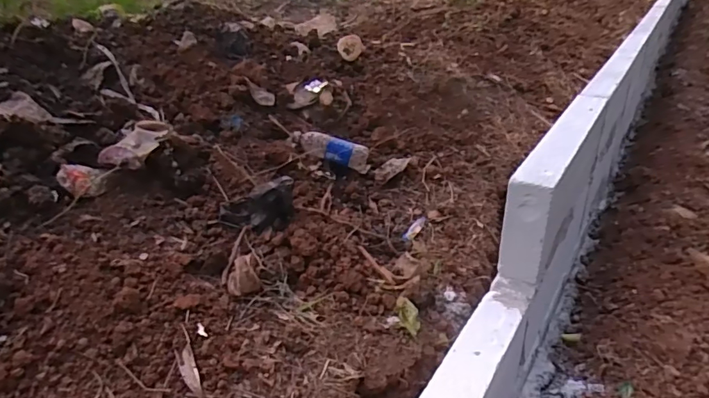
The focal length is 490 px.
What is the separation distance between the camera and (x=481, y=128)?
1.68m

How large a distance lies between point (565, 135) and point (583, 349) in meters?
0.47

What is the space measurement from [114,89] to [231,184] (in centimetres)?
42.6

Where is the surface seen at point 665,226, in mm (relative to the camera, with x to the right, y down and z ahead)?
(890, 78, 1386)

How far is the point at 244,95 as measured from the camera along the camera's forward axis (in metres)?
1.33

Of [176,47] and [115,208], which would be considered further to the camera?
[176,47]

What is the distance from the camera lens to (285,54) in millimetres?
1538

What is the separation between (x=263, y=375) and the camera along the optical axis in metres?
0.75

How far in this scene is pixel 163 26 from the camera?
144.2 cm

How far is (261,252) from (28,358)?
40.8 centimetres

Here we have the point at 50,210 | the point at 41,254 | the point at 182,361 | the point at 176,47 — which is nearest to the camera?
the point at 182,361

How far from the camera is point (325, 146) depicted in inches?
49.80

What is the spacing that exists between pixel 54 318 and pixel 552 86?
7.210 ft

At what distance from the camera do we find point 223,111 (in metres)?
1.27

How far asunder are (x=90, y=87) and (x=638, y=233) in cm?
152.3

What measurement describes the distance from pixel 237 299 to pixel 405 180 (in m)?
0.66

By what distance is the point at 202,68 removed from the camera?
4.467 feet

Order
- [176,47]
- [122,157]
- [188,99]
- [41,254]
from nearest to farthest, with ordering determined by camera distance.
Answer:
[41,254] → [122,157] → [188,99] → [176,47]

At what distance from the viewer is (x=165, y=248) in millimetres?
908

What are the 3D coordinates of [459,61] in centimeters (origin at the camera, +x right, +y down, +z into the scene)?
(46.3, -61.0, 214.2)

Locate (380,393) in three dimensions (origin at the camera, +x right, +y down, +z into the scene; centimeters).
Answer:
(4.6, 34.3, 85.3)

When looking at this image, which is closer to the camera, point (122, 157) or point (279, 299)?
point (279, 299)

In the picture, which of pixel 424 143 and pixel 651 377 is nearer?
pixel 651 377
